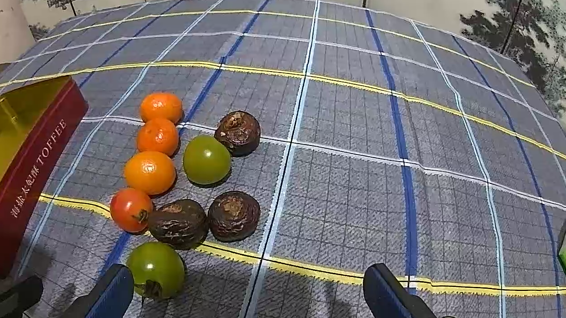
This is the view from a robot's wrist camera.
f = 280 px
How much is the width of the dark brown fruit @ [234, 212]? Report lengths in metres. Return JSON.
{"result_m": 0.033}

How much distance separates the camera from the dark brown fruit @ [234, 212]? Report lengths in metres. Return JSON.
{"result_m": 0.177}

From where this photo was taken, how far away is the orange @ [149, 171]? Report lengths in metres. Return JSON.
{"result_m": 0.193}

